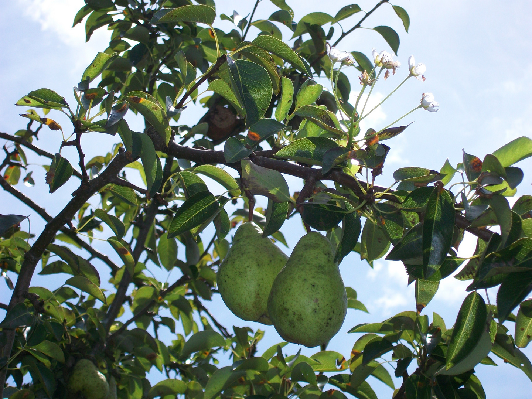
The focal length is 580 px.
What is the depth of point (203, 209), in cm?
48.9
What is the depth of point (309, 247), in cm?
52.8
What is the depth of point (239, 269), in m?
0.528
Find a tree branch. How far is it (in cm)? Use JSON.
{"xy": [203, 79], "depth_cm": 52.0}
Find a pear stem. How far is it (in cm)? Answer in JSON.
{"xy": [304, 196], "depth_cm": 49.6}
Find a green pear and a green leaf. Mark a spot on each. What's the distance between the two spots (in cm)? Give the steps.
Green pear: pixel (309, 294), depth ~ 48.5 cm
Green leaf: pixel (437, 229), depth ~ 41.9 cm
Difference across the image ~ 10.5 cm
Depth difference = 48.5 - 41.9 = 6.6 cm
Distance = sqrt(difference across the image**2 + depth difference**2) = sqrt(10.5**2 + 6.6**2) = 12.4 cm
